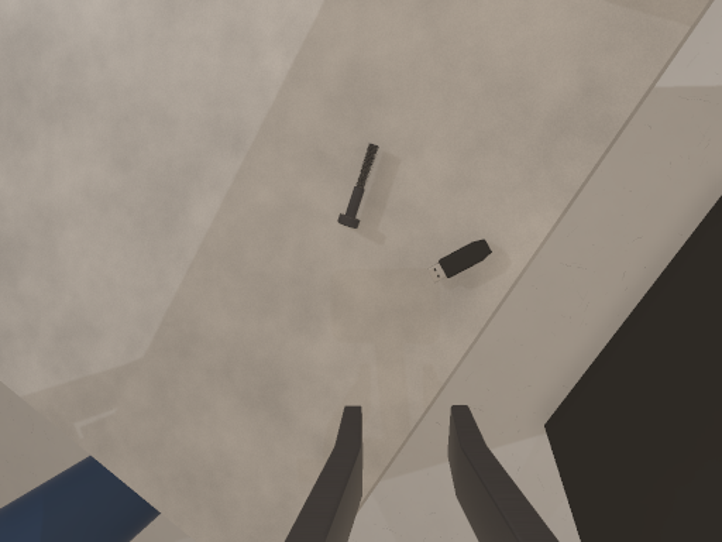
Within 2 centimeters, is the end effector aimed at the plug at column 460, row 260? (Y/N)
N

relative position of the spot at pixel column 116, row 28 wrt fingertips in gripper coords
(in cm)
Left 16.1 centimeters, up 12.5 centimeters, forward 19.2 centimeters

I need to line up with the bolt at column 358, row 191. How far sideways in cm?
Left 1.7 centimeters

Would the gripper still be short of the spot at pixel column 123, row 377 after advancing 5 centimeters in the direction it points? (Y/N)
Y

Find: distance between gripper tips and the spot at pixel column 9, row 211. (in cm)
Around 30.7 centimeters

